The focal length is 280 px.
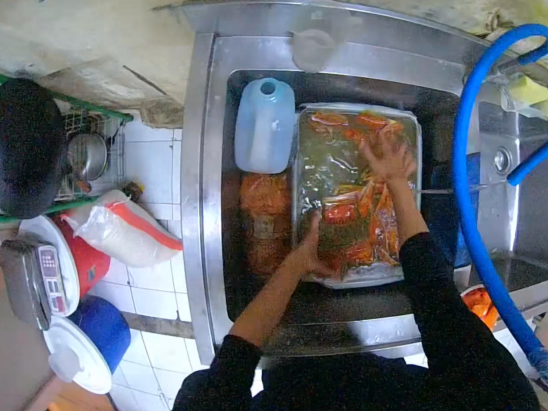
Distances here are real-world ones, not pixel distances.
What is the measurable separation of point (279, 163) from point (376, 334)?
42.7 centimetres

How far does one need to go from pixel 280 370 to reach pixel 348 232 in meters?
0.370

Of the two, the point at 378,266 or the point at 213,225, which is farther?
the point at 378,266

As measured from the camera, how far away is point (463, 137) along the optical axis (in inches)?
9.13

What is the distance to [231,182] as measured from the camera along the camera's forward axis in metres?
0.759

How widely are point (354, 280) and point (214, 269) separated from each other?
0.358 meters

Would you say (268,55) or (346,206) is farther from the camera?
(346,206)

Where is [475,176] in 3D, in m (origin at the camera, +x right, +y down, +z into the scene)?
(0.434, -0.062, 0.478)

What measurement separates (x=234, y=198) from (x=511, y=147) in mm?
1036

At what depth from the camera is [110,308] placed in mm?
1355

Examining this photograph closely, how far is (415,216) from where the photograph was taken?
45.5 centimetres

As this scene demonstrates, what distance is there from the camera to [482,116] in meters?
0.749

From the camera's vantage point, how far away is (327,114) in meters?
0.635

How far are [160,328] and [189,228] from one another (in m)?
1.301

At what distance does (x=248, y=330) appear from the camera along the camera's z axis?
16.00 inches

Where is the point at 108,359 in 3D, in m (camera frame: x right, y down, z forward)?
(-1.068, 0.932, 1.271)

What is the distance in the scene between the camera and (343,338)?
1.748 ft

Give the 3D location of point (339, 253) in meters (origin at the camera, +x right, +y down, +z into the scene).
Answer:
(0.159, 0.119, 0.657)

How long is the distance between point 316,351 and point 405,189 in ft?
1.288

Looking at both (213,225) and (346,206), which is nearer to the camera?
(213,225)

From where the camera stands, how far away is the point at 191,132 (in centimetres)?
46.8
